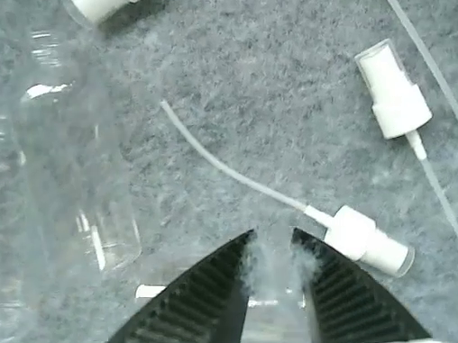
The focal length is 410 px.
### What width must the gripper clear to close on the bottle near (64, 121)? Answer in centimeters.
approx. 5.0 centimeters

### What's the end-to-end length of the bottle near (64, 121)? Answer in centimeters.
approx. 12.7 centimeters

